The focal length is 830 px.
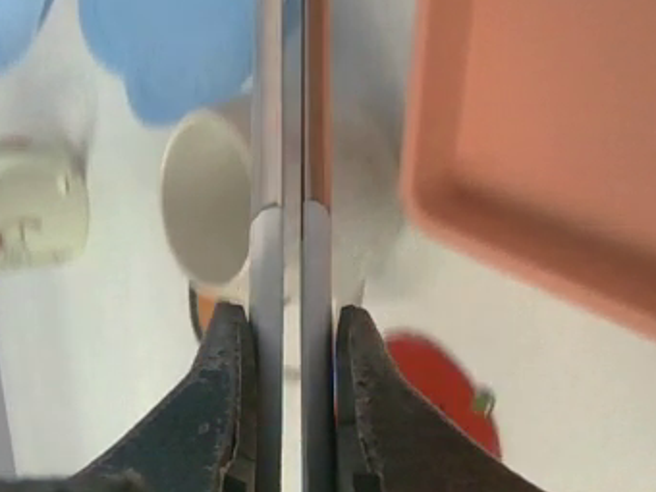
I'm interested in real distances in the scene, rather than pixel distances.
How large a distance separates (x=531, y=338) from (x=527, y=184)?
2.56 inches

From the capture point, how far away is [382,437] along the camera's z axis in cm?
8.9

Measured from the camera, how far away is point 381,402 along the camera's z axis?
0.323 ft

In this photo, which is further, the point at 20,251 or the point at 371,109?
the point at 20,251

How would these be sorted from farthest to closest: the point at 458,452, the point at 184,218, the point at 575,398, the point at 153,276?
the point at 153,276 > the point at 184,218 > the point at 575,398 > the point at 458,452

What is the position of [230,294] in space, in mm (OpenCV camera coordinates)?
(-40, 20, 343)

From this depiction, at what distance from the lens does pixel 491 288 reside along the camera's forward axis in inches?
13.63

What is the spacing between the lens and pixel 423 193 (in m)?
0.33

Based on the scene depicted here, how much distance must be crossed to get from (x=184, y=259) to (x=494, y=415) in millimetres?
149

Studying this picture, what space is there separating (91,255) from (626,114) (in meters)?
0.46

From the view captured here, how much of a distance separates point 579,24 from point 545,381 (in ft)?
0.45

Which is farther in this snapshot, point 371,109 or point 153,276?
point 153,276

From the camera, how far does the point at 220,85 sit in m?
0.46

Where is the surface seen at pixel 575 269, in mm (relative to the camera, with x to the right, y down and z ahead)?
(84, 8, 285)

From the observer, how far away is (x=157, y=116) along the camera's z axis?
0.50 metres

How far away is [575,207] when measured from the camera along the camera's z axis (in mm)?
293

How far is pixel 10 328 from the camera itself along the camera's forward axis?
80.4cm

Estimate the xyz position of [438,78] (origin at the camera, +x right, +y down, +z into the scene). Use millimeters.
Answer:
(42, -65, 320)

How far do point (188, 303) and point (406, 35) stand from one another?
0.822 ft

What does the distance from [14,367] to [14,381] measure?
0.01 meters

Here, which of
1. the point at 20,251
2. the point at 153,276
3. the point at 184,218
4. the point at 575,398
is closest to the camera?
the point at 575,398

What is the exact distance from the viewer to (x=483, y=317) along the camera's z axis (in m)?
0.35

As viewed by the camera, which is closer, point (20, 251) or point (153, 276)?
point (153, 276)
